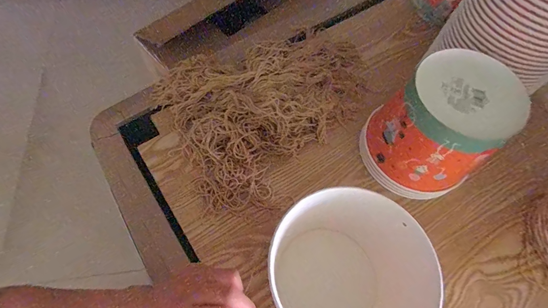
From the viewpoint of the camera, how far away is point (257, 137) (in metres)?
0.46

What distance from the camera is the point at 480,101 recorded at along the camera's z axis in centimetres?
37.4

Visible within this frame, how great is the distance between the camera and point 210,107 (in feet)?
1.59

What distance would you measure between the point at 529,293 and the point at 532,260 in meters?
0.05

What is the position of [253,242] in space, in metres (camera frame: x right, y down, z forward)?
(-0.029, 0.124, 0.432)

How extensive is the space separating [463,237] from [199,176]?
0.40 metres

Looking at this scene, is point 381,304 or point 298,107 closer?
point 381,304

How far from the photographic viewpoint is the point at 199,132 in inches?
18.14

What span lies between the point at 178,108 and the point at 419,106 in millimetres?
348

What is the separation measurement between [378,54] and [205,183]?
16.00 inches

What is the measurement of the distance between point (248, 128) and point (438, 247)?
0.32 meters

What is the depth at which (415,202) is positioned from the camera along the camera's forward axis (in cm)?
48.1

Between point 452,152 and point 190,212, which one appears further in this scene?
point 190,212

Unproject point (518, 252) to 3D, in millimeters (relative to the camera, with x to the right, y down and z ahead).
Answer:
(346, 140, 455)

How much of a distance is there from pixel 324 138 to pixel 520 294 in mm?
339

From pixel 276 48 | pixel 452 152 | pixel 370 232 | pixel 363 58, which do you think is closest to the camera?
pixel 452 152

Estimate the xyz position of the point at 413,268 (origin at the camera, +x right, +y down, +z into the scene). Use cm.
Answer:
(17.3, 14.3, 39.2)

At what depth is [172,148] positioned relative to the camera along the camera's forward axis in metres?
0.48

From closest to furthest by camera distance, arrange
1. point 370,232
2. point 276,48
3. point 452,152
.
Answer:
1. point 452,152
2. point 370,232
3. point 276,48

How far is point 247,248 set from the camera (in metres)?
0.43

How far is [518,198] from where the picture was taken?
0.49 metres

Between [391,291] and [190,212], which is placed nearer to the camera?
[391,291]

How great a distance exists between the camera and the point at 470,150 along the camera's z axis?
37.1 cm
